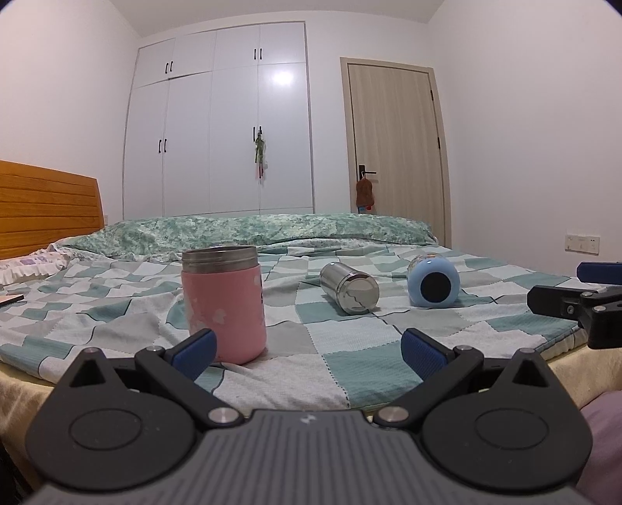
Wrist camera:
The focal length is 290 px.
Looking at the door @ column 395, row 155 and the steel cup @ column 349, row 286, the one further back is the door.
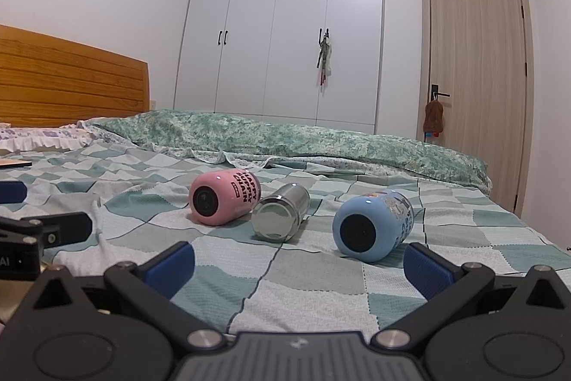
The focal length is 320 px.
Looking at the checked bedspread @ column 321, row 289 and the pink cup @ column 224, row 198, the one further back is the pink cup.
